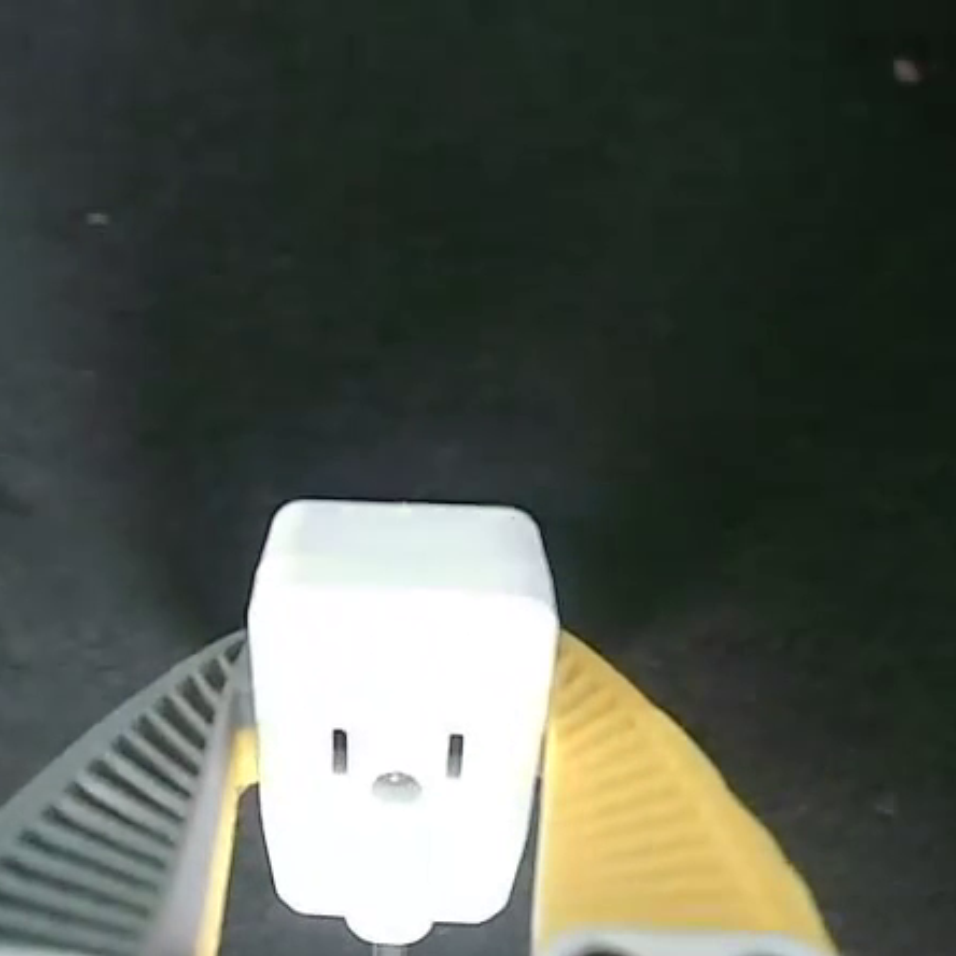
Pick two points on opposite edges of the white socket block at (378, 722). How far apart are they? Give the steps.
True span: about 3.2 cm
Opposite edges: (257, 718), (542, 729)
Span in the image = sqrt((542 - 257)^2 + (729 - 718)^2) = 285 px
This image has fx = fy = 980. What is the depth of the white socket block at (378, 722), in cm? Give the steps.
Distance = focal length * true span / span in the image = 980 * 3.2 / 285 = 11.0 cm
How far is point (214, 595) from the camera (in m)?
0.14
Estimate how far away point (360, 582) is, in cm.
10.4
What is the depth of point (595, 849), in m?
0.09
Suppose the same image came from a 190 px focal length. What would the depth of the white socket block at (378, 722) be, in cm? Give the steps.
Distance = focal length * true span / span in the image = 190 * 3.2 / 285 = 2.1 cm
